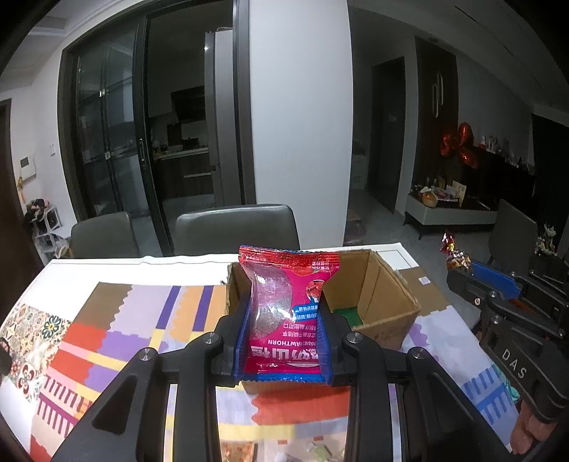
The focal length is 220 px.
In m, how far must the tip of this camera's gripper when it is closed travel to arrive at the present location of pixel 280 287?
0.027

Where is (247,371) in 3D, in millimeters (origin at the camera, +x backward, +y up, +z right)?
(-88, -60, -16)

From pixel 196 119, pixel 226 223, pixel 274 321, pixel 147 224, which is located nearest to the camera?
pixel 274 321

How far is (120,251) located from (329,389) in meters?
0.820

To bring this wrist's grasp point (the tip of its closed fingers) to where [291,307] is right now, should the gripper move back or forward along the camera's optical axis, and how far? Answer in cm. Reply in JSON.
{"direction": "back", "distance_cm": 3.0}

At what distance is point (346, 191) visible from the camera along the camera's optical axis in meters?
1.356

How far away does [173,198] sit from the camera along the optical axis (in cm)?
319.8

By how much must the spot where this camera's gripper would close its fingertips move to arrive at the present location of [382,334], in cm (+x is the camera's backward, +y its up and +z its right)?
(-9.6, -7.7, 12.1)

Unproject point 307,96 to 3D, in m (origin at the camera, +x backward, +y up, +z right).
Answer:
(-1.040, 0.822, 0.145)

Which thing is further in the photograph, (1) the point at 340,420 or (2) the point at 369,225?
(2) the point at 369,225

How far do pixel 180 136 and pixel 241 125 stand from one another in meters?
2.654

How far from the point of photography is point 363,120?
2.966 meters

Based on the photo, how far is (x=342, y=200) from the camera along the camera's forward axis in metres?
1.390

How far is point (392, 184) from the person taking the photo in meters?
2.600

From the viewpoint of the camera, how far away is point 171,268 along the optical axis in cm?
56.5

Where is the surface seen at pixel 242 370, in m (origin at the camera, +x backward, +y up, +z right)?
(-0.073, -0.049, -0.015)

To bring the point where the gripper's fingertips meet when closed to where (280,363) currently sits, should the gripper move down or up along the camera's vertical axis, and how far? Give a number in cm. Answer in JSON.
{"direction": "down", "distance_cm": 2.2}

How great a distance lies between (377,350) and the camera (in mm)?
67

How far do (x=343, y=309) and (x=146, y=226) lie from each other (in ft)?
5.435

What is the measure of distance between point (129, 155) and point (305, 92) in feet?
4.134

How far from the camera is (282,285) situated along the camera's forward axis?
0.107m

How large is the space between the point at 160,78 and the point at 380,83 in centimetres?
332.5

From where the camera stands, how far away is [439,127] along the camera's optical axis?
1.732 metres

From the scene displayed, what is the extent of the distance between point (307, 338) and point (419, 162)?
261.9cm

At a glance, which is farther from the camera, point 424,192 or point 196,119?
point 196,119

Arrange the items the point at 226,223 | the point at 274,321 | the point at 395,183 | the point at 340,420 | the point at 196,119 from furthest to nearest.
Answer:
the point at 196,119 > the point at 395,183 > the point at 226,223 > the point at 340,420 > the point at 274,321

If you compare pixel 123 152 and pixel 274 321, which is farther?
pixel 123 152
